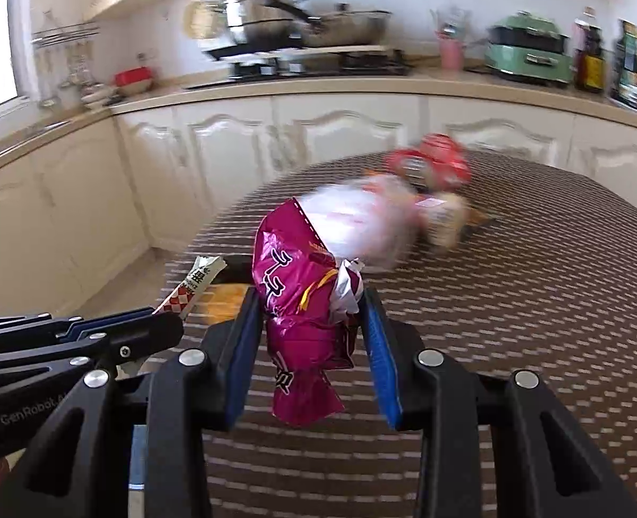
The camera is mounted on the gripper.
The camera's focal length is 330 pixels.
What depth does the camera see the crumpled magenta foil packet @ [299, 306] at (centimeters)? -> 11 cm
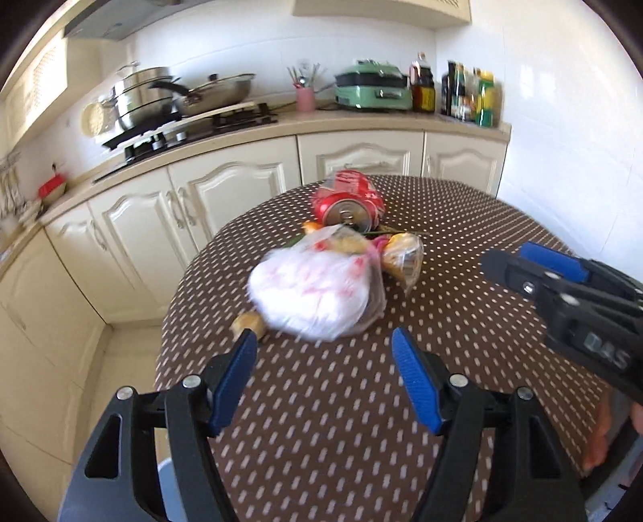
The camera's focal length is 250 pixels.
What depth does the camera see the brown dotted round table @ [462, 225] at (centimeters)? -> 30 cm
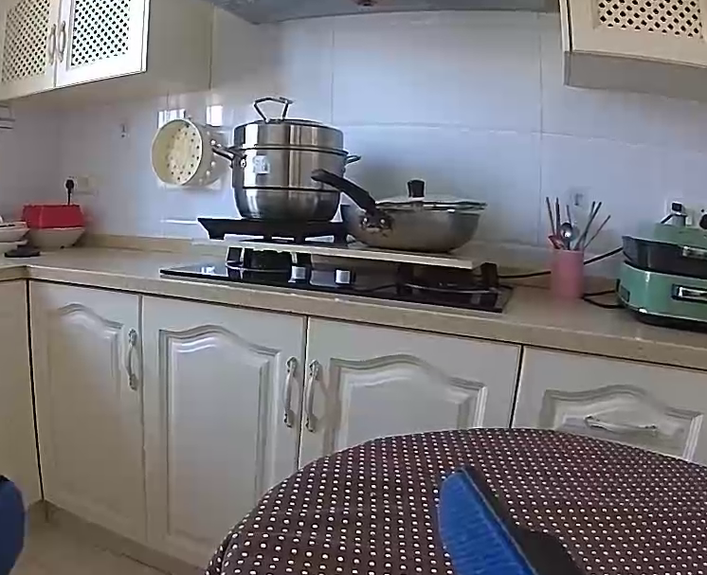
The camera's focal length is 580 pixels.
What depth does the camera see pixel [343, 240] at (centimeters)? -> 129 cm
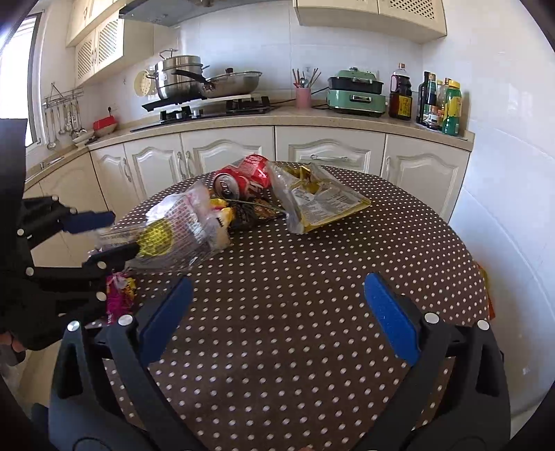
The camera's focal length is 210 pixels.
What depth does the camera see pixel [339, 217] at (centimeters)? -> 24 cm
